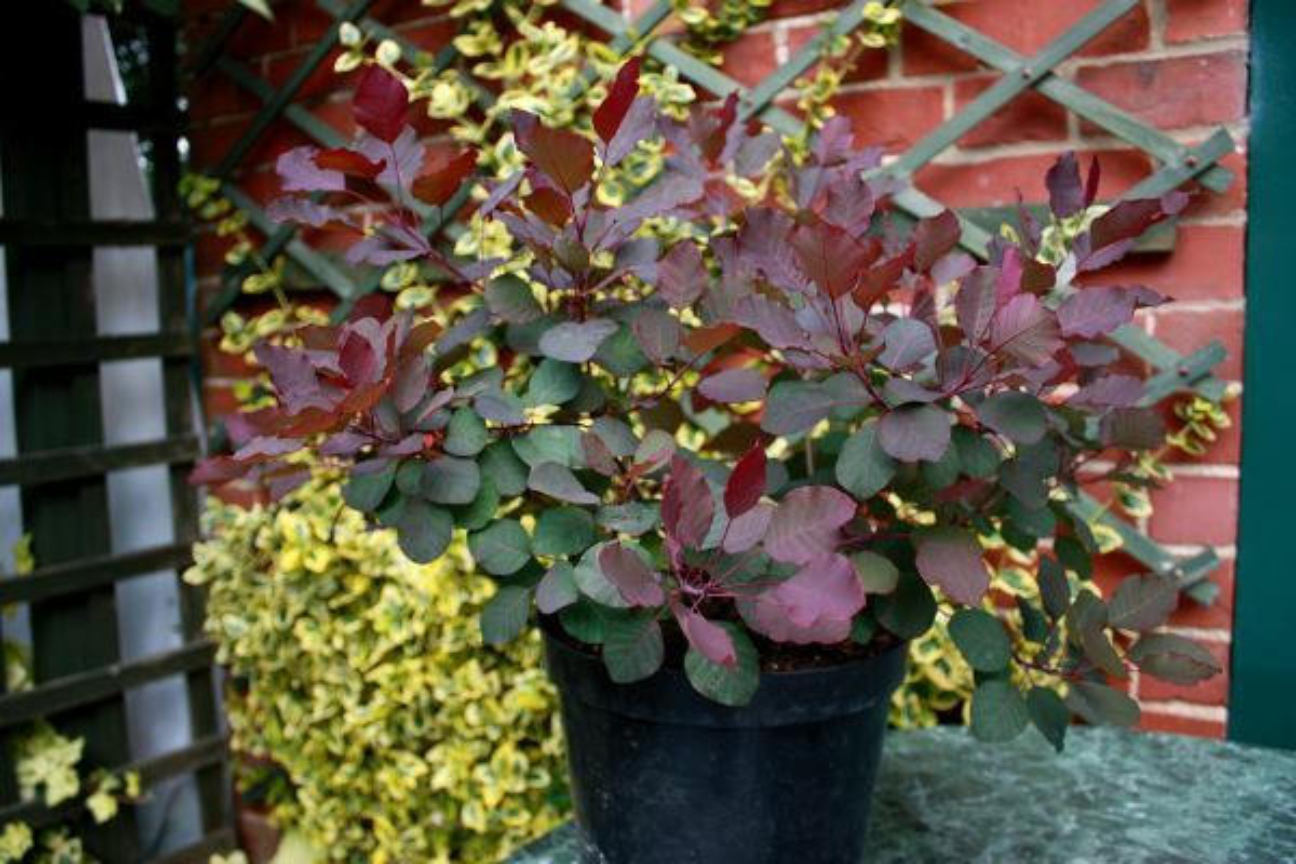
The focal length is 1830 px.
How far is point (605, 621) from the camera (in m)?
1.137
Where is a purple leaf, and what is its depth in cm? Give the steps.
Position in the image: (811, 603)
Opposite edges: (752, 625), (860, 582)
Apparent size = √((860 - 752)² + (625 - 582)²) = 116 px
Actual size ≈ 6.5 cm
Depth = focal length × actual size / apparent size = 1830 × 6.5 / 116 = 102.5 cm
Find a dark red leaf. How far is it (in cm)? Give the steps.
Position in the image: (687, 504)
Opposite edges: (681, 456), (692, 547)
Apparent size = √((692 - 681)² + (547 - 456)²) = 92 px
Actual size ≈ 5.2 cm
Depth = focal length × actual size / apparent size = 1830 × 5.2 / 92 = 103.4 cm
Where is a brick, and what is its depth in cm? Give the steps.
Position in the image: (1022, 178)
Opposite edges: (919, 186), (1150, 167)
Apparent size = √((1150 - 919)² + (186 - 167)²) = 232 px
Actual size ≈ 22.0 cm
Depth = focal length × actual size / apparent size = 1830 × 22.0 / 232 = 173.5 cm
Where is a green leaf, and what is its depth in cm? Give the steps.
Position in the image: (1173, 659)
Opposite edges: (1130, 649), (1219, 670)
Apparent size = √((1219 - 1130)² + (670 - 649)²) = 91 px
Actual size ≈ 6.0 cm
Depth = focal length × actual size / apparent size = 1830 × 6.0 / 91 = 120.7 cm
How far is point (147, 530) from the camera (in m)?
2.292
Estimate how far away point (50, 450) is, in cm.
211.5
